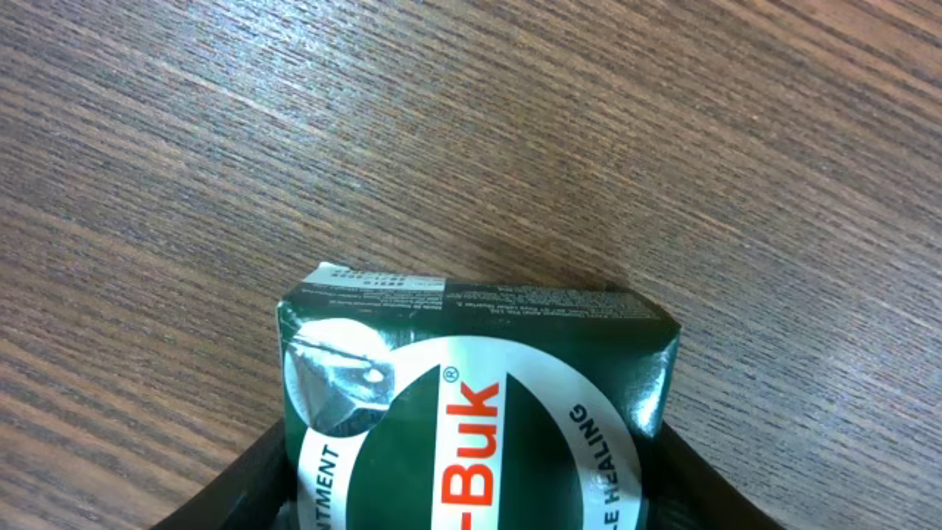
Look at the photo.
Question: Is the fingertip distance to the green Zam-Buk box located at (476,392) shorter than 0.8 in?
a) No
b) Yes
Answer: a

